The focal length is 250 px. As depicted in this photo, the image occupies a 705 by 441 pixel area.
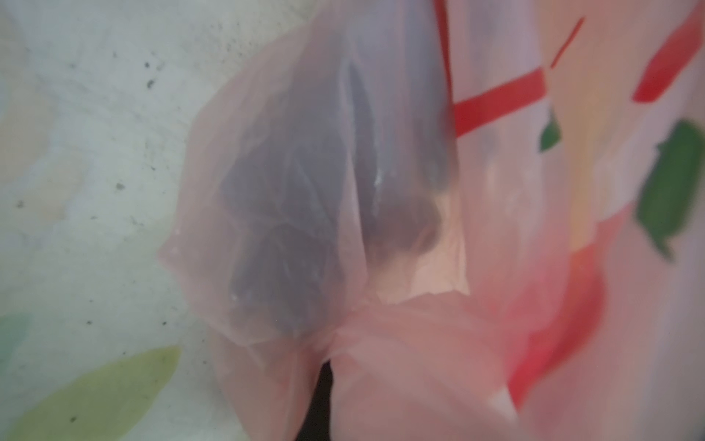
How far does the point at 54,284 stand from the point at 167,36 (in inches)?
3.51

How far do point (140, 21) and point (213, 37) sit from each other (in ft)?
0.077

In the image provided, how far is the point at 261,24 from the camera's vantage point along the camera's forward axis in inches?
4.11

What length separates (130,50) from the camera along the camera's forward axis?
0.088m

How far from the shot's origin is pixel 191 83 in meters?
0.095

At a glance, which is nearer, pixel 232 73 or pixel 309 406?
pixel 309 406

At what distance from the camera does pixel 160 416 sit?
0.092 m

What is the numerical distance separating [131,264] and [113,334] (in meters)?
0.024

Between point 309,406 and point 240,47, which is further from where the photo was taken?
point 240,47

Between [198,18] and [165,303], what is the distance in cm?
10.3

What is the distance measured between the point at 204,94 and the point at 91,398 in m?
0.108

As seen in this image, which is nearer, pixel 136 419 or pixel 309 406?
pixel 309 406

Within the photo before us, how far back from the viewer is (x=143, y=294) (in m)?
0.090

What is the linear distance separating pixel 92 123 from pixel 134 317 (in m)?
0.065

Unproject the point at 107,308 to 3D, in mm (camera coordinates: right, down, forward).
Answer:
(-82, 31, 86)

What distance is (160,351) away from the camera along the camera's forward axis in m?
0.092

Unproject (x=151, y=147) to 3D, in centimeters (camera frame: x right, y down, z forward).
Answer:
(-7.1, -2.2, 9.1)

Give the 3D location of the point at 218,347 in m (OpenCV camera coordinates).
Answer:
(-0.052, 0.051, 0.102)

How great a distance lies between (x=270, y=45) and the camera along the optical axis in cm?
10.6

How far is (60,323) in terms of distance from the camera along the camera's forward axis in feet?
0.267

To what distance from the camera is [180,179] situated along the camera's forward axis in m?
0.094
